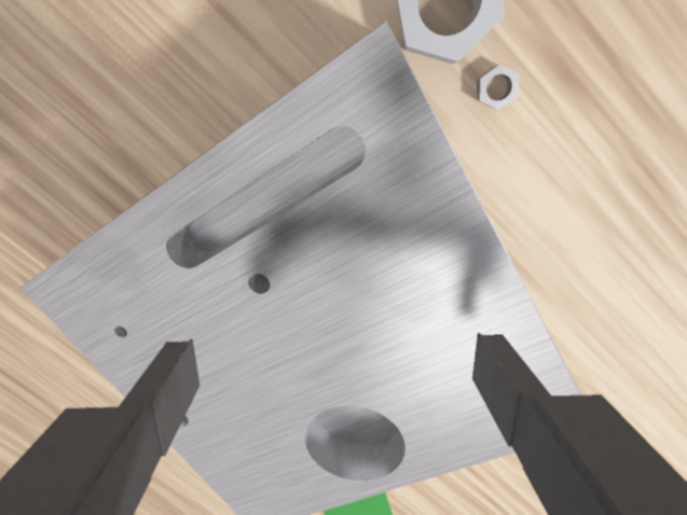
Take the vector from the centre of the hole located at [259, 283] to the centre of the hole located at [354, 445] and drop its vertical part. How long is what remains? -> 10 cm.
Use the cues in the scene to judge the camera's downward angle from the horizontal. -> 66 degrees.
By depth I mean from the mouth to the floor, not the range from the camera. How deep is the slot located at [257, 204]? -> 2 cm.
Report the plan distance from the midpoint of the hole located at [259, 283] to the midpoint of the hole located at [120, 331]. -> 8 cm.
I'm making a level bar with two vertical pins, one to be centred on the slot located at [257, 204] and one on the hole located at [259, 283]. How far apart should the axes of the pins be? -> 3 cm.
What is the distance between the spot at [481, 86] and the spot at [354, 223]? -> 9 cm.
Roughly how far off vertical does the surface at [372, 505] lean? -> 90 degrees.
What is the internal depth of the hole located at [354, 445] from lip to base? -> 2 cm.
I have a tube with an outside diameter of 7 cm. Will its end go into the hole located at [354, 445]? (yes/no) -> No.
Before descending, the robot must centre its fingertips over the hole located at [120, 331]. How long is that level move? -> 11 cm.
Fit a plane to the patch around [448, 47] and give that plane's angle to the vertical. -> 90 degrees.
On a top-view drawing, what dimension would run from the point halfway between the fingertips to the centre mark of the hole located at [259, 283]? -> 4 cm.
